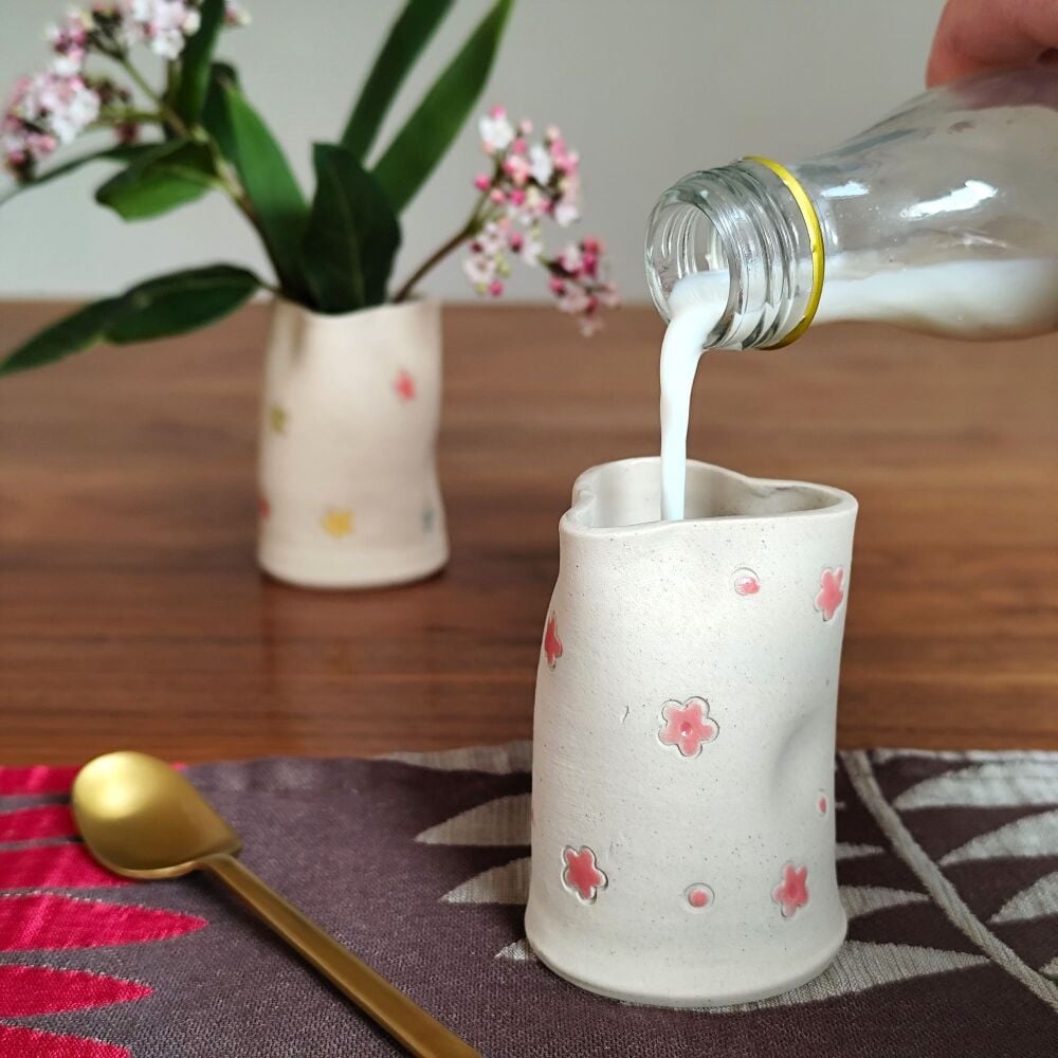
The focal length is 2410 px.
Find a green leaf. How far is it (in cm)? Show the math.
Location: (260, 176)
Opposite edges: (214, 64), (305, 292)
Apparent size = √((305 - 214)² + (292 - 64)²) = 245 px
Actual size ≈ 6.6 cm
Depth = focal length × actual size / apparent size = 2410 × 6.6 / 245 = 64.9 cm
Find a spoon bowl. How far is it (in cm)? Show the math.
Location: (146, 817)
Opposite edges: (74, 783), (235, 853)
Apparent size = √((235 - 74)² + (853 - 783)²) = 176 px
Actual size ≈ 3.6 cm
Depth = focal length × actual size / apparent size = 2410 × 3.6 / 176 = 49.3 cm
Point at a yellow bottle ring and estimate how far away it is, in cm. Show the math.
Location: (813, 243)
Opposite edges: (783, 165), (806, 328)
Apparent size = √((806 - 783)² + (328 - 165)²) = 165 px
Actual size ≈ 3.0 cm
Depth = focal length × actual size / apparent size = 2410 × 3.0 / 165 = 43.8 cm
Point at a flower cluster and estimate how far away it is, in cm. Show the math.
Location: (523, 215)
Opposite edges: (493, 109), (586, 333)
Apparent size = √((586 - 493)² + (333 - 109)²) = 243 px
Actual size ≈ 6.3 cm
Depth = focal length × actual size / apparent size = 2410 × 6.3 / 243 = 62.5 cm
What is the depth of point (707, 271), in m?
0.460
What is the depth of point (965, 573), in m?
0.643
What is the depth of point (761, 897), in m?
0.434
